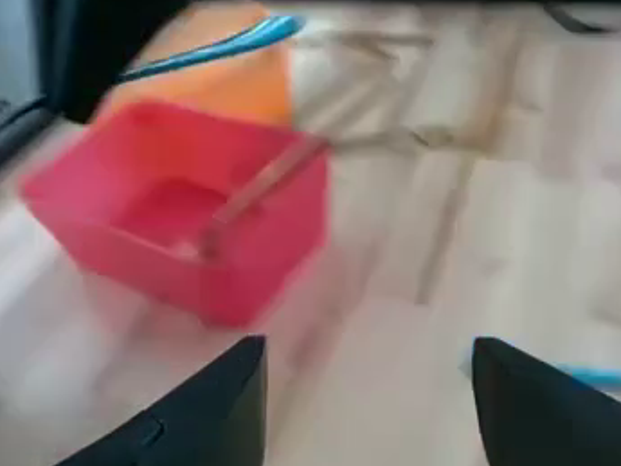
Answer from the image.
> Set the gripper width for the red bin: how wide is it in cm? Number only.
13.1
> What's the real length of the red bin, longest dimension in cm? Number only.
19.1
